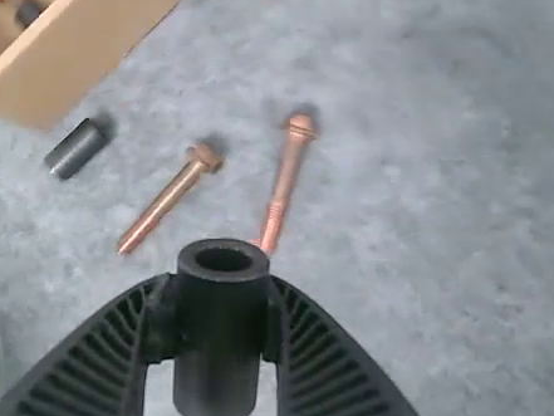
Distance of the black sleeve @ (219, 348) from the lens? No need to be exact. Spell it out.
twelve centimetres
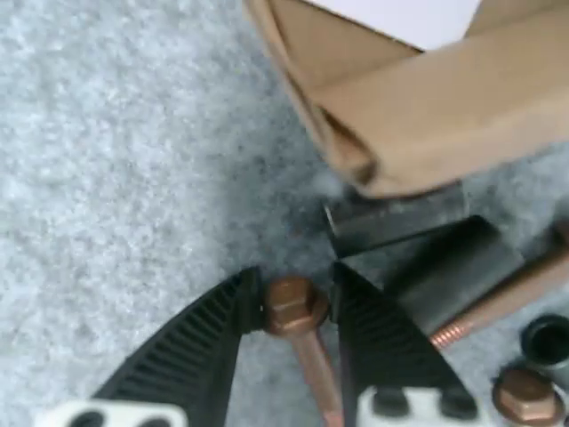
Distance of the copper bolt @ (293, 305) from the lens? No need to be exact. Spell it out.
eleven centimetres
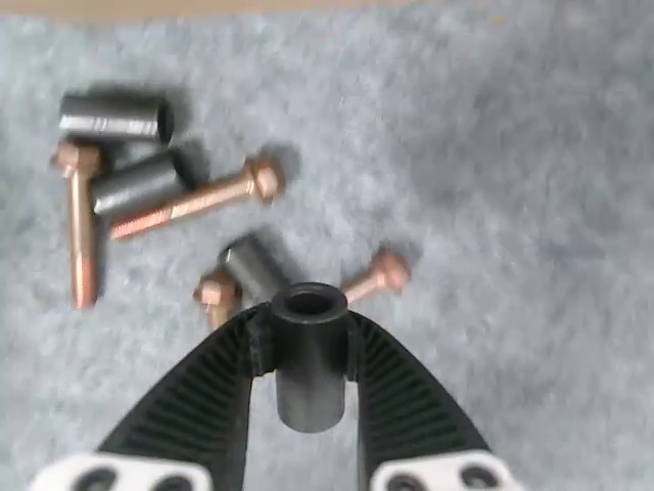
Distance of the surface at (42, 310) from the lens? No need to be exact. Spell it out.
twenty-one centimetres
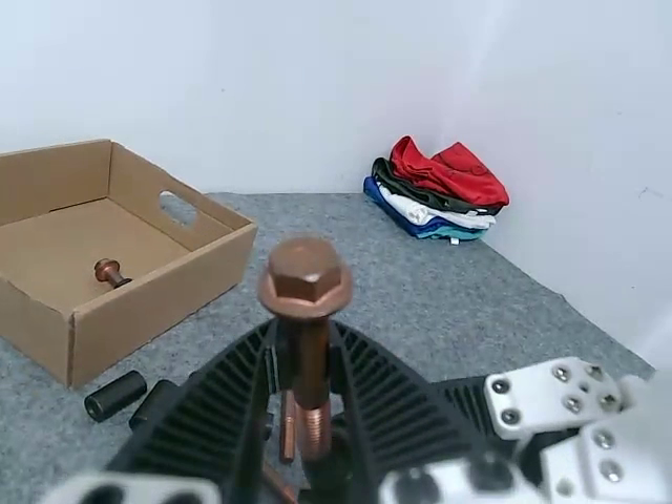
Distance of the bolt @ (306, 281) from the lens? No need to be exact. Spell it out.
ten centimetres
